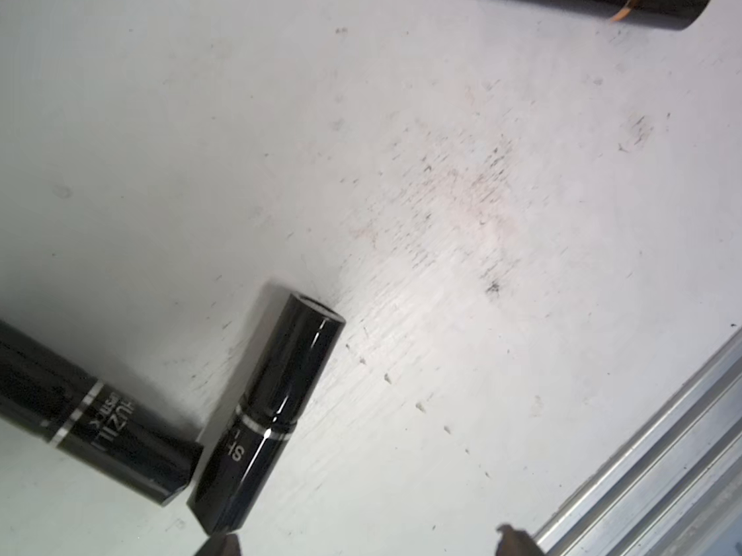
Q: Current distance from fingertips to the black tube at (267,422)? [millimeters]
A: 56
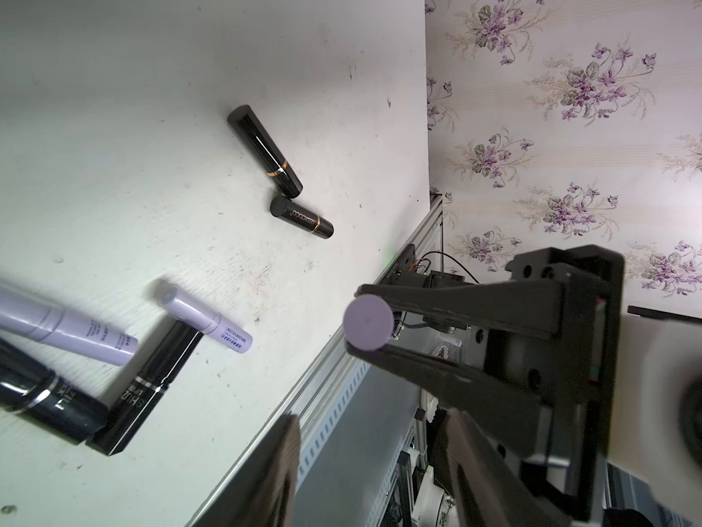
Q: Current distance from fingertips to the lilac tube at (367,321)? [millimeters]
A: 32
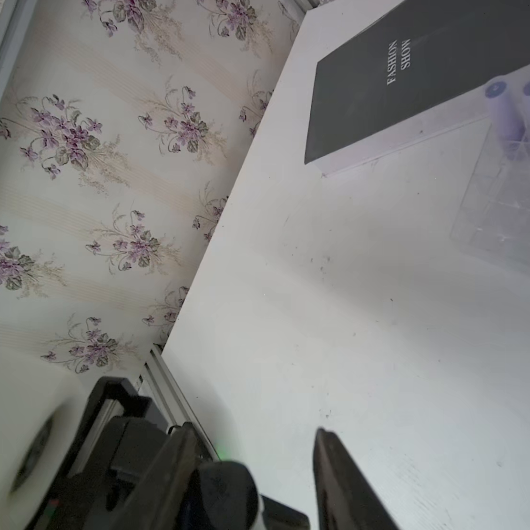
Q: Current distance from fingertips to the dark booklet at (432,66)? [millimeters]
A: 391
